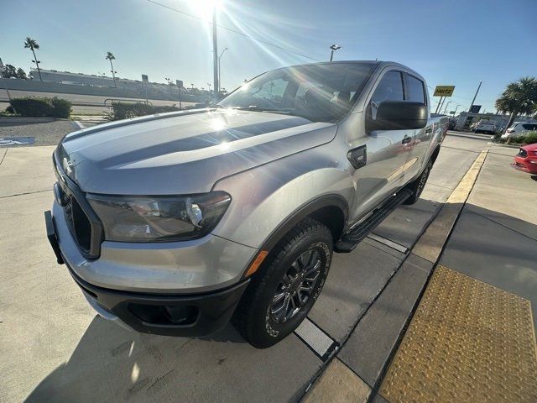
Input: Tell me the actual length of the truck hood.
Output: 5.3 feet
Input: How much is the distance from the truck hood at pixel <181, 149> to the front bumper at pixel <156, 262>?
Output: 2.1 feet
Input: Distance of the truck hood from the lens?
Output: 5.6 feet
